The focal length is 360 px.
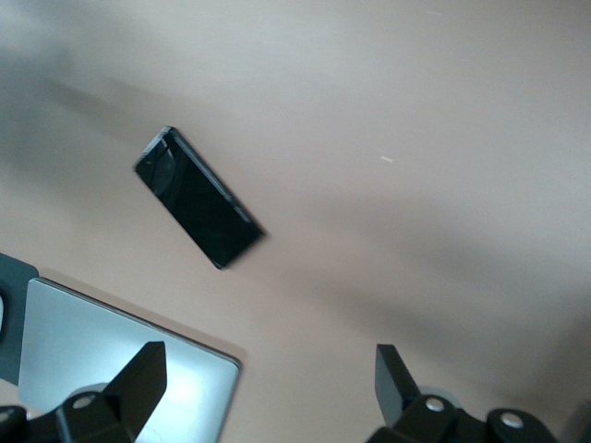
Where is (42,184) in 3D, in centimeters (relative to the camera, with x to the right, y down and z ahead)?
(-31.9, -4.9, 44.3)

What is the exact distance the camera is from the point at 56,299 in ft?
1.553

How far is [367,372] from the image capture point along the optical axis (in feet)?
1.375

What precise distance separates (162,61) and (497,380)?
0.503 m

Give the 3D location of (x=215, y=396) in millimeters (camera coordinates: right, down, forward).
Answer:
(-106, 223, 457)

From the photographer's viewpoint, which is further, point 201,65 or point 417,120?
point 201,65

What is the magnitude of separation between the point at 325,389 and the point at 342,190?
0.245m

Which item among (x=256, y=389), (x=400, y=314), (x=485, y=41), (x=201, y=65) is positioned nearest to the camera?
(x=485, y=41)

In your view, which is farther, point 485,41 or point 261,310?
point 261,310

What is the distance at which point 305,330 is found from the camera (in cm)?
42.1

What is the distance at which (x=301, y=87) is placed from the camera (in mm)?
358

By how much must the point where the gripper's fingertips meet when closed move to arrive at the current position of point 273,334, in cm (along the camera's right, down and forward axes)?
(-1.8, 7.5, 26.7)

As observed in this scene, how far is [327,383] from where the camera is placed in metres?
0.433

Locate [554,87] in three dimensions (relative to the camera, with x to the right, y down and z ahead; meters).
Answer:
(0.230, -0.122, 0.317)

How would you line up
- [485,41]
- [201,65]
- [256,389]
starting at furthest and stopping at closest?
1. [256,389]
2. [201,65]
3. [485,41]

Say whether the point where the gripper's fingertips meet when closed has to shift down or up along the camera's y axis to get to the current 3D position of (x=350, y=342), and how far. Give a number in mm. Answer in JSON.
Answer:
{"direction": "down", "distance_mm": 80}

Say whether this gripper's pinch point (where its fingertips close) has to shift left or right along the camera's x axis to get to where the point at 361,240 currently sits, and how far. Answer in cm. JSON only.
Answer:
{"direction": "right", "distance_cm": 7.9}

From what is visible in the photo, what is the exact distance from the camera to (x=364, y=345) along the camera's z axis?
411mm

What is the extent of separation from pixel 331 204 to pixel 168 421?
14.72 inches

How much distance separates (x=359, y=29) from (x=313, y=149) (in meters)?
0.121

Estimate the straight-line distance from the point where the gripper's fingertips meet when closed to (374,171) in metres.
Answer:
0.246

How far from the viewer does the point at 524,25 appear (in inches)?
12.24

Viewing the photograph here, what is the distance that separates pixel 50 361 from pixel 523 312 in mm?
608

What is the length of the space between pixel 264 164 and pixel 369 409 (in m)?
0.317

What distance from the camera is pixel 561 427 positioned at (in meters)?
0.390

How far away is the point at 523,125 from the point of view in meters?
0.329

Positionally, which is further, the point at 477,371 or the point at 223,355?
the point at 223,355
